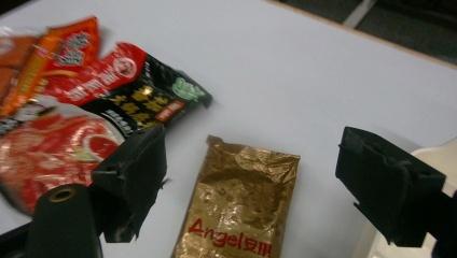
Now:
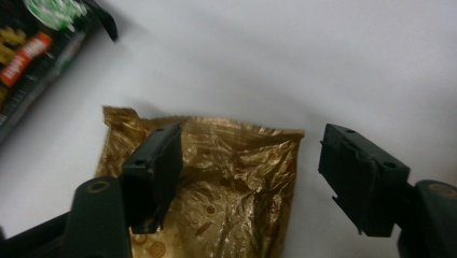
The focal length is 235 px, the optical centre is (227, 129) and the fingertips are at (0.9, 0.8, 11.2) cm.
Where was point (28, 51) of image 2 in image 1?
[170, 107]
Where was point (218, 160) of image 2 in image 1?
[258, 168]
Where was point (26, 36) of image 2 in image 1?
[168, 101]
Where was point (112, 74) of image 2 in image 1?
[203, 124]
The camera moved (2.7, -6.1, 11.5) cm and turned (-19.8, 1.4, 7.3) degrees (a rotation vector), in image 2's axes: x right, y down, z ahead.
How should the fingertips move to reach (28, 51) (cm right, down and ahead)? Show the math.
In image 1: (170, 107)
Lens distortion: small
Without the rotation = (170, 107) rotated by (19.8, -1.4, -7.3) degrees = (150, 27)
Parallax in x = 150 - 28 = 122 px
Pixels from centre = 150 - 227 = -77 px
Depth = (focal length * move right - pixels from centre * move ahead) / parallax = (235 * 2.7 - (-77) * 11.5) / 122 = (634.5 - (-885.5)) / 122 = 1520 / 122 = 12.5 cm
Right of the camera = (x - centre x) * depth / focal length = (28 - 227) * 12.5 / 235 = -10.6 cm
Down from the camera = (y - centre y) * depth / focal length = (51 - 129) * 12.5 / 235 = -4.1 cm
From the fingertips = (right, down, depth) - fingertips = (-10.6, -4.1, 12.5) - (0.9, 0.8, 11.2) = (-11.5, -4.9, 1.3) cm
Would closing now pinch that exact spot? no
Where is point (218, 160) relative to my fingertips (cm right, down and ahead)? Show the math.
In image 1: (258, 168)
Lens distortion: small
Without the rotation = (258, 168) rotated by (19.8, -1.4, -7.3) degrees = (252, 82)
Parallax in y = 82 - 160 = -78 px
Pixels from centre = 82 - 129 = -47 px
Depth = (focal length * move down - pixels from centre * move ahead) / parallax = (235 * (-6.1) - (-47) * 11.5) / (-78) = (-1433.5 - (-540.5)) / (-78) = -893 / (-78) = 11.4 cm
Right of the camera = (x - centre x) * depth / focal length = (218 - 227) * 11.4 / 235 = -0.4 cm
Down from the camera = (y - centre y) * depth / focal length = (160 - 129) * 11.4 / 235 = 1.5 cm
From the fingertips = (right, down, depth) - fingertips = (-0.4, 1.5, 11.4) - (0.9, 0.8, 11.2) = (-1.3, 0.7, 0.2) cm
Would closing now pinch that exact spot? yes
